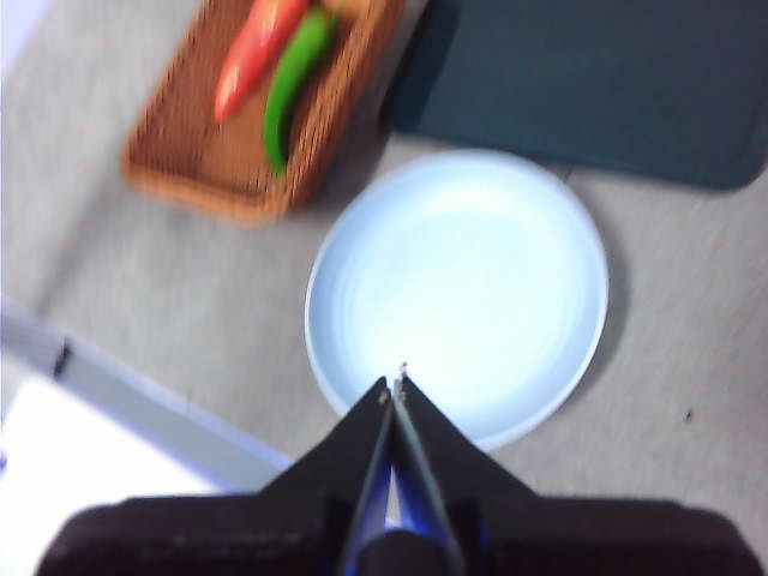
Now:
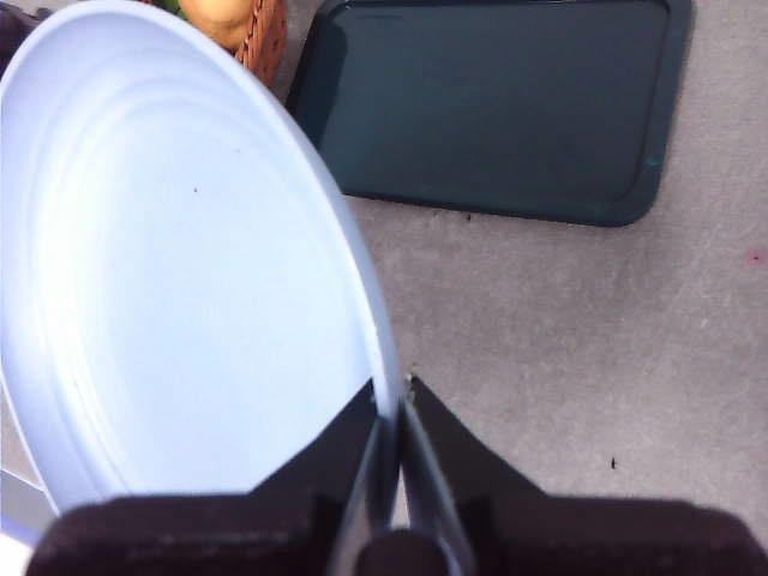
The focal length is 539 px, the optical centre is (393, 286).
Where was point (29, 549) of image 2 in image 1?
[123, 441]
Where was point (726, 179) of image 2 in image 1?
out of view
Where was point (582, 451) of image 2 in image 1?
[659, 404]
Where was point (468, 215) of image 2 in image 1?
[568, 170]
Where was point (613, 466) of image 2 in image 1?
[688, 419]
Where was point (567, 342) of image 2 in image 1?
[655, 300]
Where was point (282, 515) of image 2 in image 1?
on the gripper
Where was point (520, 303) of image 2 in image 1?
[611, 259]
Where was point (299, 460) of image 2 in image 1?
on the gripper
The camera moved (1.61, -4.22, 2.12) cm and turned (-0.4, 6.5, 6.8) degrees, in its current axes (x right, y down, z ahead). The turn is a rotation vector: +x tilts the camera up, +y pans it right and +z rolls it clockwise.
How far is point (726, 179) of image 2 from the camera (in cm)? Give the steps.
Match in image 1: out of view, so can't triangulate
Depth by eye ≈ 30.5 cm
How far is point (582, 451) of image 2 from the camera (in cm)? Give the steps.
Match in image 1: (659, 404)
Lens distortion: small
Without the rotation = (659, 404) rotated by (0.4, -6.5, -6.8) degrees = (598, 367)
Parallax in y = 367 - 451 = -84 px
Pixels from centre = 367 - 286 = 81 px
Depth = (focal length · move down - pixels from centre · move ahead) / parallax = (539 · (-4.22) - 81 · 2.12) / (-84) = (-2274.58 - 171.72) / (-84) = -2446.3 / (-84) = 29.1 cm
